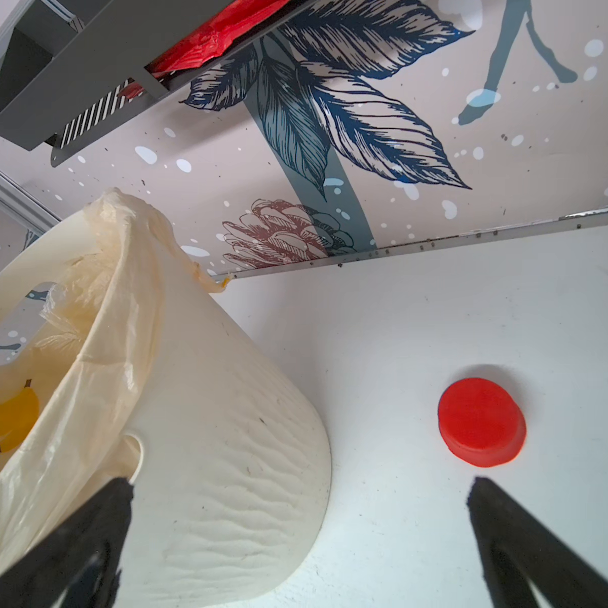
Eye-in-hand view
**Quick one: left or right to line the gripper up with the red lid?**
right

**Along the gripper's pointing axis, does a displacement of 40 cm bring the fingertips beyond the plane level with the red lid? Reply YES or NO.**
YES

